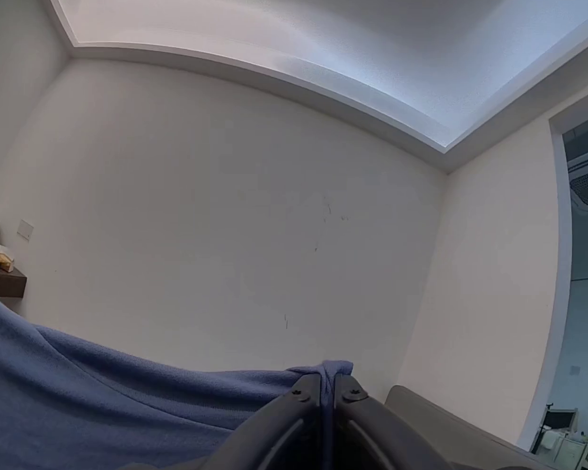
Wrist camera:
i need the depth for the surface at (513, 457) 38.0 cm
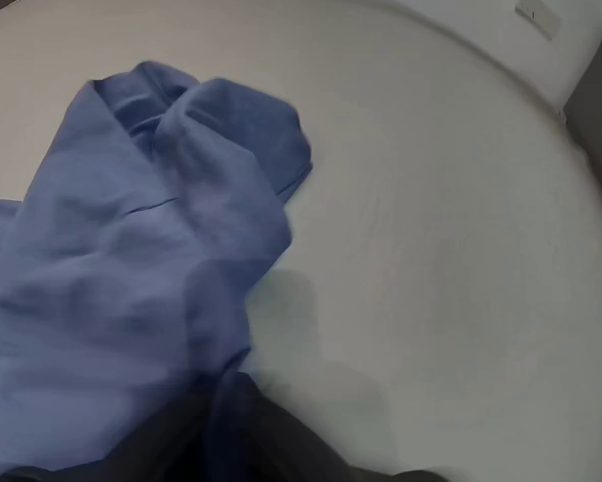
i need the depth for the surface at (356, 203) 17.9 cm
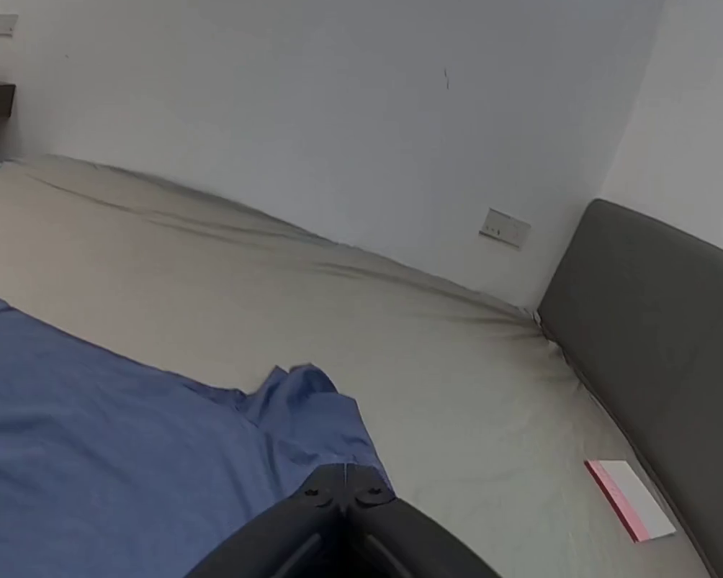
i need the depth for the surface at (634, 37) 111.2 cm
